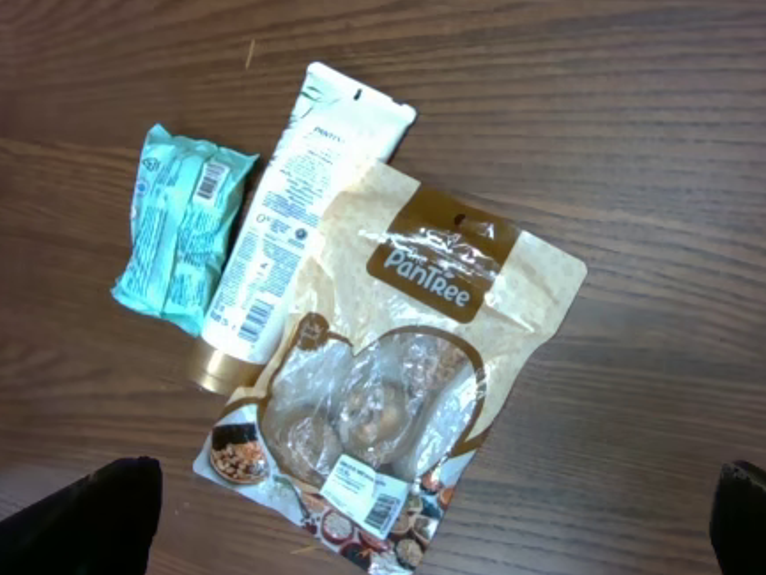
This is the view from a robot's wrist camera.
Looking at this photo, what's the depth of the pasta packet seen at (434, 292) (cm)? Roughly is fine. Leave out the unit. 33
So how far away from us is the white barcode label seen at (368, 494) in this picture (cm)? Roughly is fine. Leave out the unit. 34
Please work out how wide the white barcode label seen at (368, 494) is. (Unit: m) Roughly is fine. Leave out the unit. 0.05
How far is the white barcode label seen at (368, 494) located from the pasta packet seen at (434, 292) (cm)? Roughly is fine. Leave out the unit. 13
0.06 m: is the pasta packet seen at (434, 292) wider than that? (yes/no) yes
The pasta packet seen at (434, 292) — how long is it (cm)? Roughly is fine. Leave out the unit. 22
